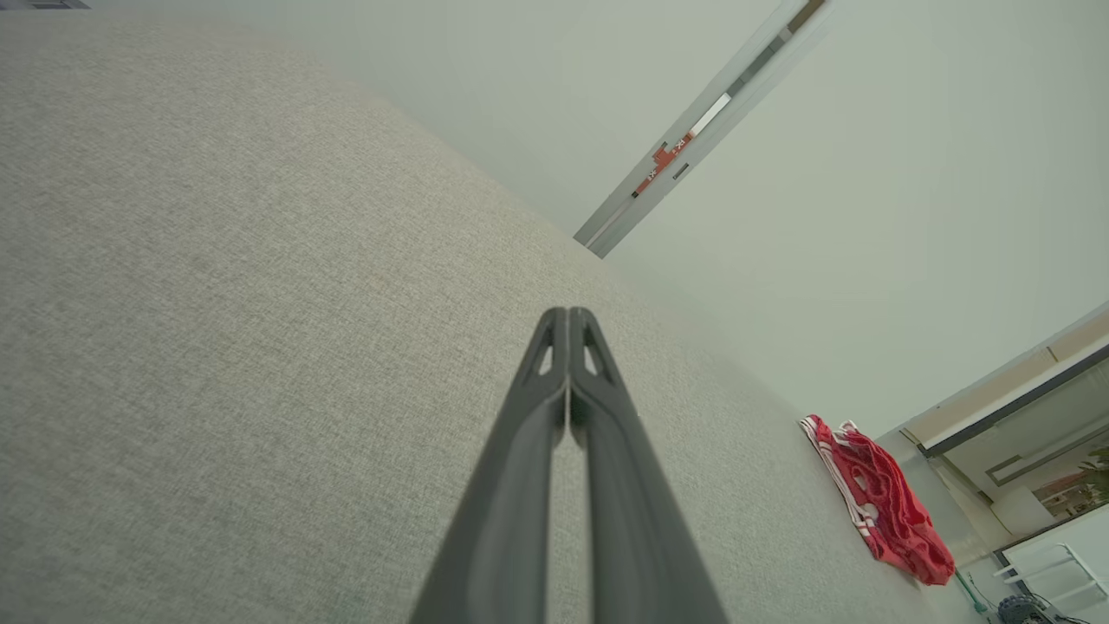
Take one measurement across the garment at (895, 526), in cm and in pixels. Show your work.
Real span ≈ 21.1 cm
Edges: (835, 430), (931, 584)
Span in pixels = sqrt((931 - 835)^2 + (584 - 430)^2) = 181 px
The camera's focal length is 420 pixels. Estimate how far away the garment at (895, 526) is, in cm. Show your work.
Depth = focal length * real span / span in pixels = 420 * 21.1 / 181 = 49.0 cm
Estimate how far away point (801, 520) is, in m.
0.39
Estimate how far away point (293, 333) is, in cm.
20.0
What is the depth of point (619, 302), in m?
0.46
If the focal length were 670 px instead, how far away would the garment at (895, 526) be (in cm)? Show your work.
Depth = focal length * real span / span in pixels = 670 * 21.1 / 181 = 78.1 cm
